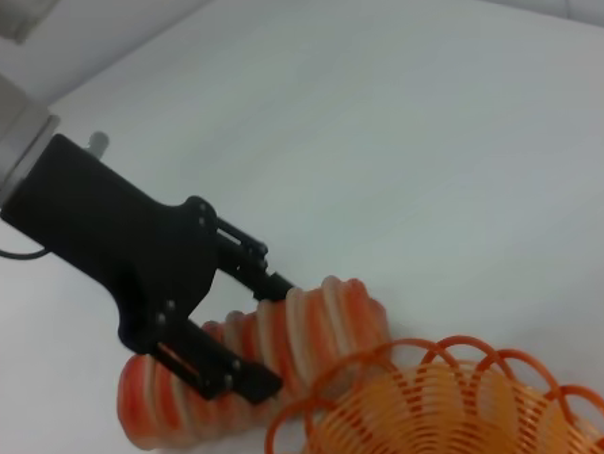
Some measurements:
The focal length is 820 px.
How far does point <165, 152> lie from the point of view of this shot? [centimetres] Somewhere near 68.0 cm.
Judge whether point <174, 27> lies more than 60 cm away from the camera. Yes.
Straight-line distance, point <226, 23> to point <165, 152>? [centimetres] ~22.0 cm
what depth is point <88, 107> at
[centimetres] Roughly 81.9 cm.
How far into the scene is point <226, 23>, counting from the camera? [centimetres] It's roughly 84.1 cm from the lens.
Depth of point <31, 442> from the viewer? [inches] It's roughly 18.7 in from the lens.
